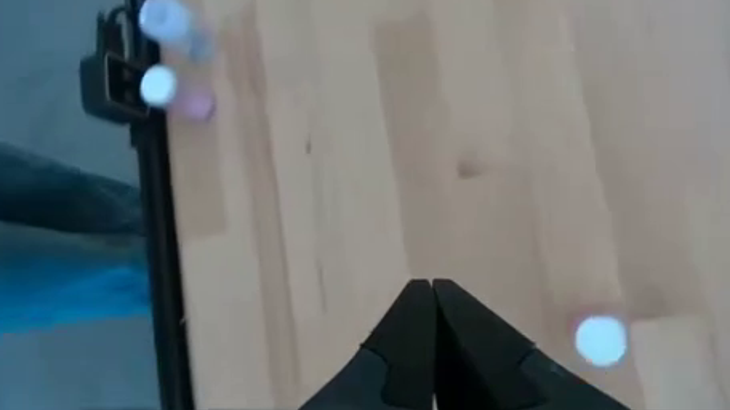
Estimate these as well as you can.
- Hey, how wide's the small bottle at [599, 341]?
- Something like 0.027 meters.
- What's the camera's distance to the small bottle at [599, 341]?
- About 0.289 meters from the camera.
